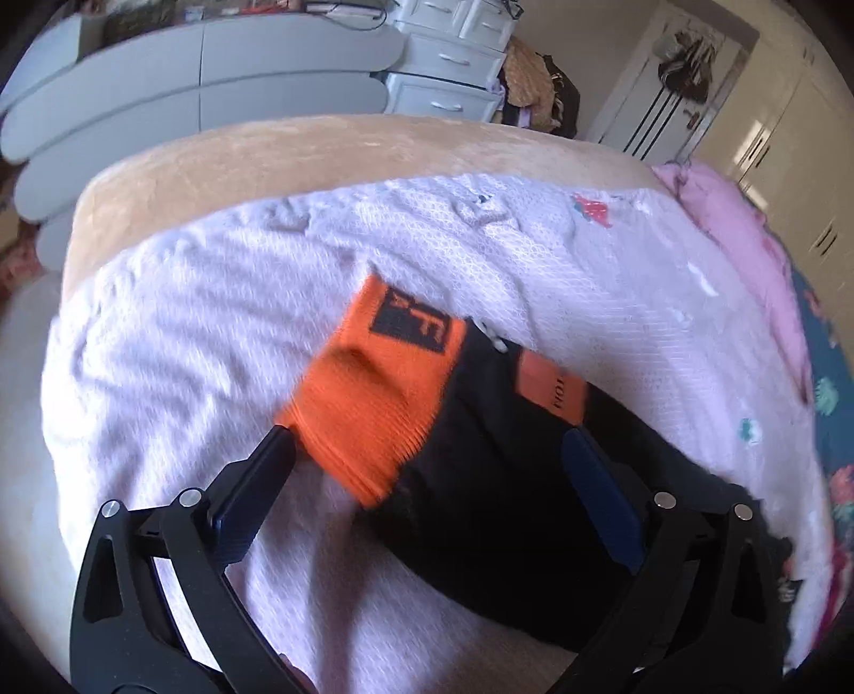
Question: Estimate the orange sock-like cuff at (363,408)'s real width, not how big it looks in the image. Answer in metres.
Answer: approx. 0.052 m

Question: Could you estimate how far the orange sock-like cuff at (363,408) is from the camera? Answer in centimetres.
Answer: approx. 11.6 cm

